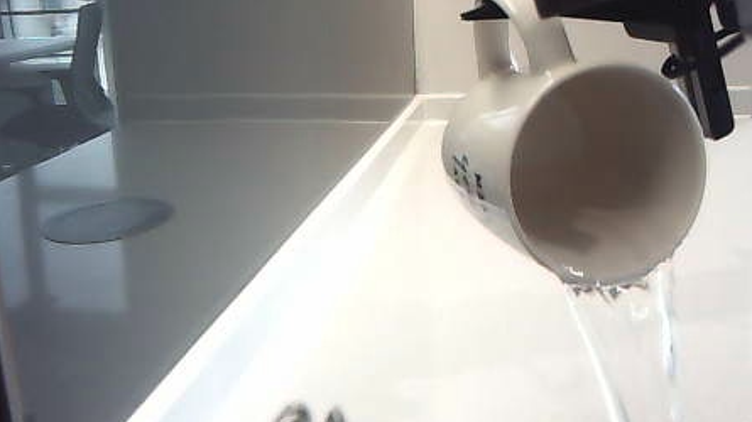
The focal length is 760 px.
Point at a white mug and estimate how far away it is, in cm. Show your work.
Pixel: (575, 157)
Edges: (476, 86), (688, 228)
Span in pixels = √((688 - 476)² + (228 - 86)²) = 255 px
Actual span ≈ 10.6 cm
Depth = focal length · actual span / span in pixels = 760 · 10.6 / 255 = 31.6 cm
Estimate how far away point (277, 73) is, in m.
0.72
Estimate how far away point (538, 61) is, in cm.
31.1
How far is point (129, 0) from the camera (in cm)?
47.2
